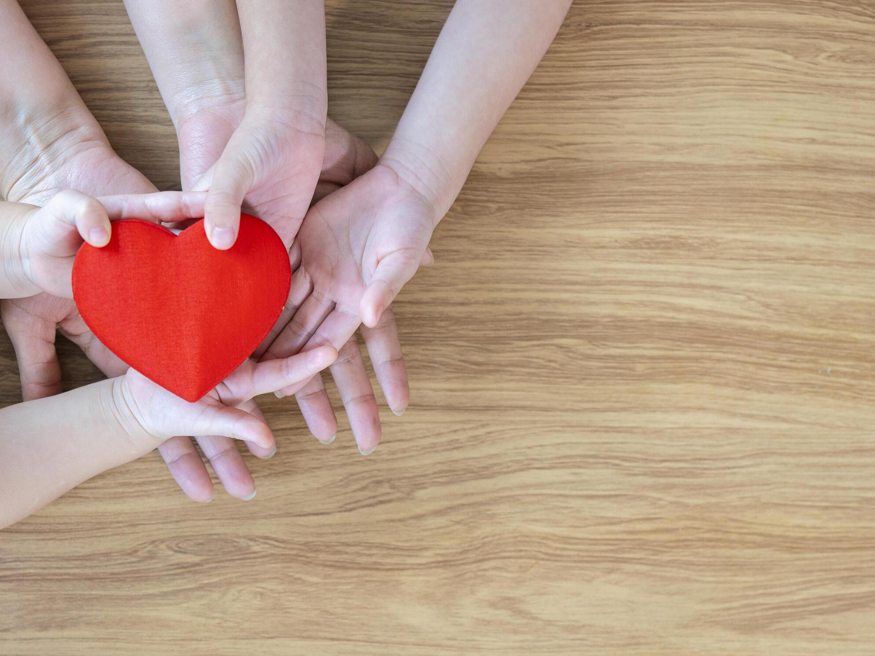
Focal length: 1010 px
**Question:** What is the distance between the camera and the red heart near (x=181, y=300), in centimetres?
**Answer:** 45.1 cm or so.

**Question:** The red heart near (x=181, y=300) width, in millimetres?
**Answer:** The red heart near (x=181, y=300): about 95 mm.

